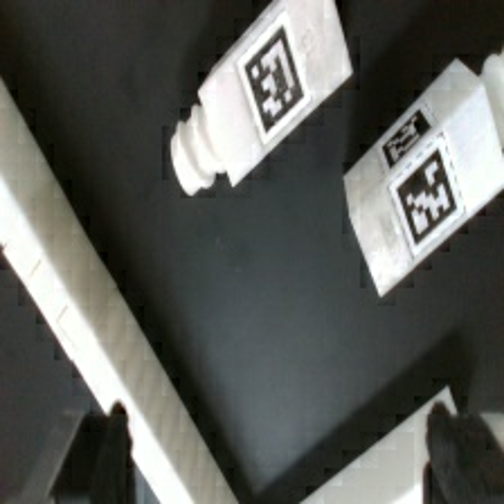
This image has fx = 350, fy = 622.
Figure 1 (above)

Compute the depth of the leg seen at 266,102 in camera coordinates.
16.0 cm.

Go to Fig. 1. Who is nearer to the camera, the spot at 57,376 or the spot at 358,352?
The spot at 358,352.

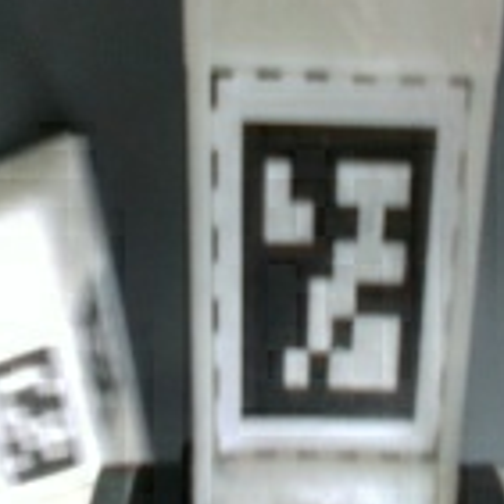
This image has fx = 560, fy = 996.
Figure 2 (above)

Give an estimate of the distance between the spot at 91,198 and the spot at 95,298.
1.7 cm.

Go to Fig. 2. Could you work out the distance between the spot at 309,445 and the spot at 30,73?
11.2 cm.

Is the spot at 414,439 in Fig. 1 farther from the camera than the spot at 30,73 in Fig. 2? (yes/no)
Yes.

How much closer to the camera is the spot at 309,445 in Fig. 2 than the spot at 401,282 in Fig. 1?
13.3 cm.

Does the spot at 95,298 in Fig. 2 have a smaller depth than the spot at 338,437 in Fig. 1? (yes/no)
Yes.

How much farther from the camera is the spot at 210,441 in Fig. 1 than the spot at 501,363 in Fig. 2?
8.5 cm.

